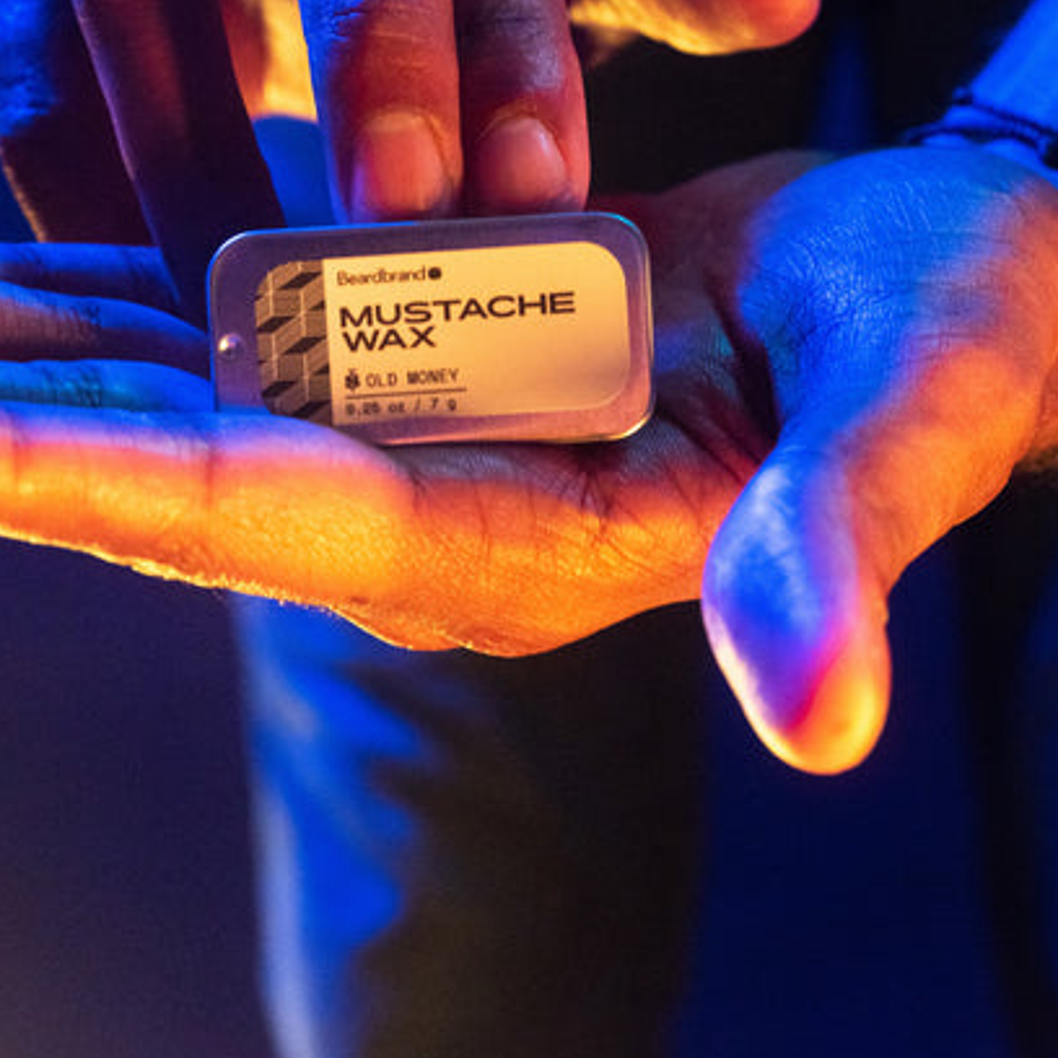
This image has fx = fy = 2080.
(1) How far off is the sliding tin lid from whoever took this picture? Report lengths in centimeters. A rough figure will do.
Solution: 27 centimetres.
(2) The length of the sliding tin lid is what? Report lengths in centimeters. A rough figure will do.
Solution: 6 centimetres.
